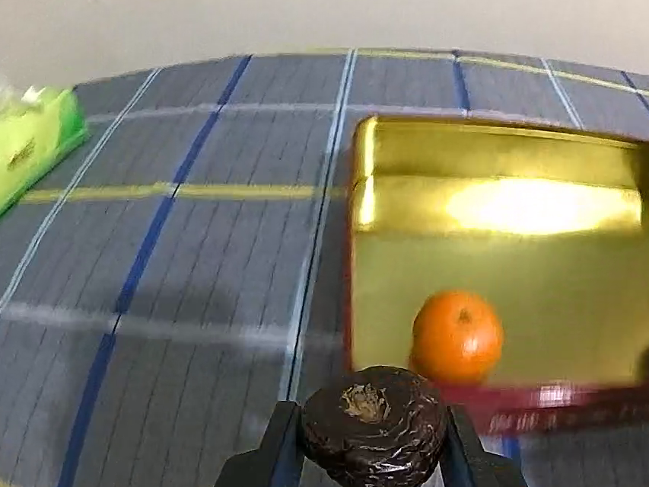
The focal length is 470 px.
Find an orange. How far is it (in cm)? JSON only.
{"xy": [457, 330], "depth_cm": 20.1}
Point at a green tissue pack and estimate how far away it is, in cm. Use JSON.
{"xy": [9, 137], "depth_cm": 27.5}
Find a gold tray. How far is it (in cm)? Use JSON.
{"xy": [588, 237], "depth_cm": 28.0}
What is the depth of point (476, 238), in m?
0.276
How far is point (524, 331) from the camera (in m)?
0.237
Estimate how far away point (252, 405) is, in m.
0.212
